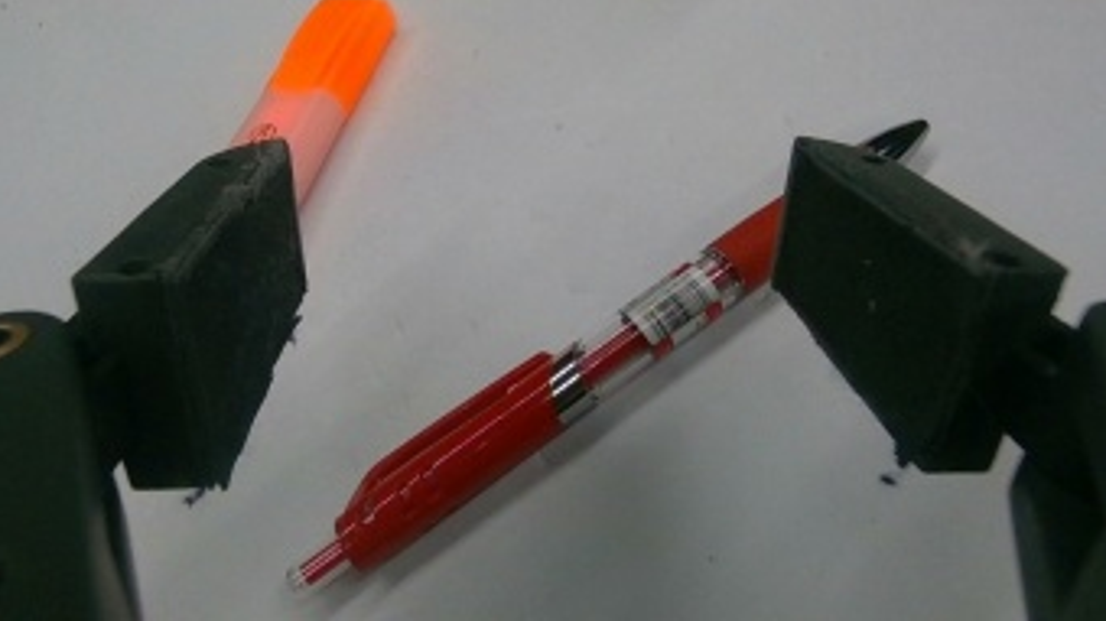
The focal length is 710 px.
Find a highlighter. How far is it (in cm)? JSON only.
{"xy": [317, 86], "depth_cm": 18.7}
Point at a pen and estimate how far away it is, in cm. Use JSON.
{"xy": [531, 417], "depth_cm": 12.7}
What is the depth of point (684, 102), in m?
0.172
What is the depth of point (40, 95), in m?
0.238
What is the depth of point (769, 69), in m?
0.172
